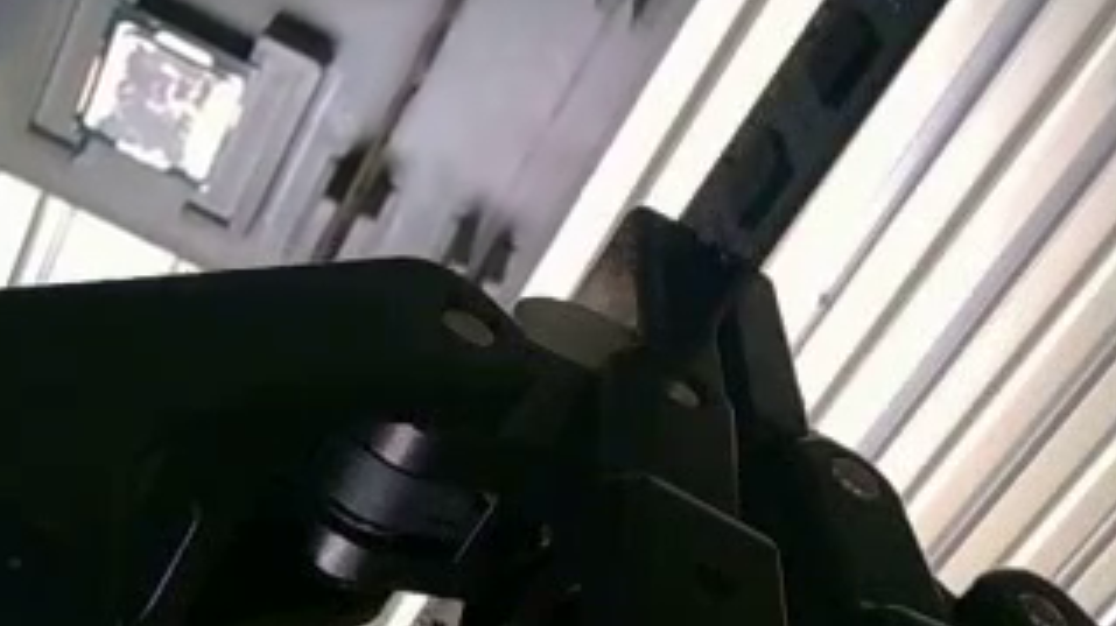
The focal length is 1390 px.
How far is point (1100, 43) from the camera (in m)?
0.348
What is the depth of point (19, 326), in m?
0.088
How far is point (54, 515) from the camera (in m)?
0.076
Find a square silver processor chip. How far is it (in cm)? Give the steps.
Position in the image: (166, 99)
Endpoints: (94, 64), (232, 133)
Size in pixels = sqrt((232 - 94)^2 + (133 - 64)^2) = 154 px
Real size: about 3.7 cm
Depth = focal length * real size / size in pixels = 1390 * 3.7 / 154 = 33.4 cm
